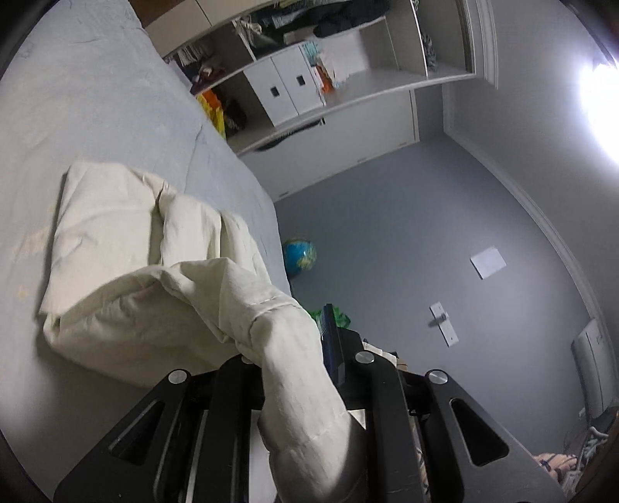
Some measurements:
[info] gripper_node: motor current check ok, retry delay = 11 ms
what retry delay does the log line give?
the retry delay is 11 ms.
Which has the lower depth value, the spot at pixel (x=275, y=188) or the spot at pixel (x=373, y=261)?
spot at pixel (x=373, y=261)
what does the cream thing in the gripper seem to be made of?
it looks like some kind of soft fabric.
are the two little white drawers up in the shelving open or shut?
they're both shut.
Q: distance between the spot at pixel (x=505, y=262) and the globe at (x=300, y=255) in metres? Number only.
1.75
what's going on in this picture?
a black gripper is holding one end of a cream cloth that's draped over a pale grey surface, in a room with grey walls and cluttered shelves.
